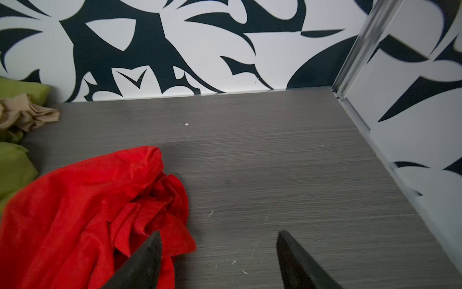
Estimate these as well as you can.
Q1. fingers to the red cloth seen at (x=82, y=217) how far
[millimetres]
A1. 179

